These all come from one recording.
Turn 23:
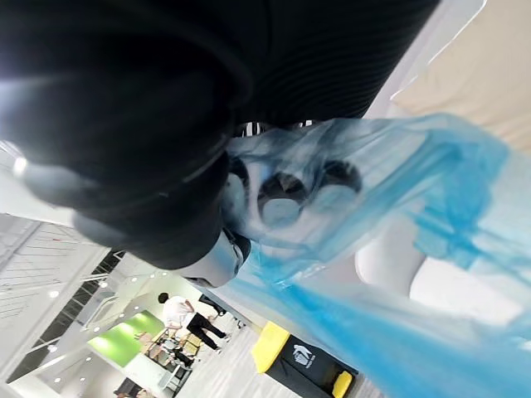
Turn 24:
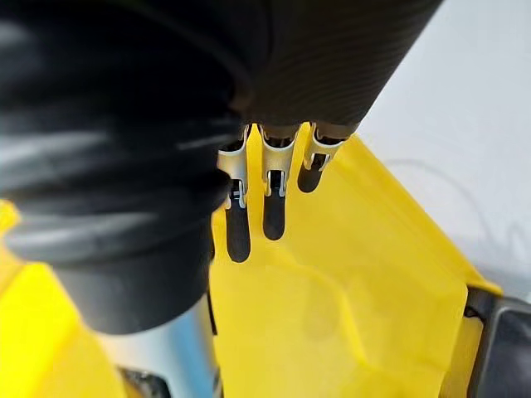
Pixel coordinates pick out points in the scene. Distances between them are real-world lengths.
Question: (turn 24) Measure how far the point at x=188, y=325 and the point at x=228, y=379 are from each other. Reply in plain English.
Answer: That's roughly 12.9 centimetres.

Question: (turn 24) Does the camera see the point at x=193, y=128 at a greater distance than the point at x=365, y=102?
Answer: no

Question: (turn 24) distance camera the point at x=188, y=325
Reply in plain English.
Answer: Somewhere near 6.5 centimetres.

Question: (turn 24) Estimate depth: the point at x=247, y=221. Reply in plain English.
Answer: The point at x=247, y=221 sits about 14.3 centimetres away.

